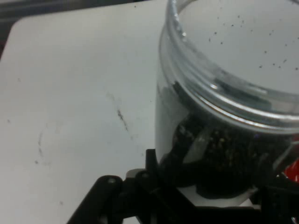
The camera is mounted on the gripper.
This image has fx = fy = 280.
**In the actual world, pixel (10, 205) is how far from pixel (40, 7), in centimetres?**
48.7

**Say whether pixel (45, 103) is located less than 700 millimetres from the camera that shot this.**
Yes.

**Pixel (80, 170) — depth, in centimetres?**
36.2

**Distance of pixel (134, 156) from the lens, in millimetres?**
364

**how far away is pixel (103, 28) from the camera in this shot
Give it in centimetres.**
51.5

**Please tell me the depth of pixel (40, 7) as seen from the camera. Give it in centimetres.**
66.6

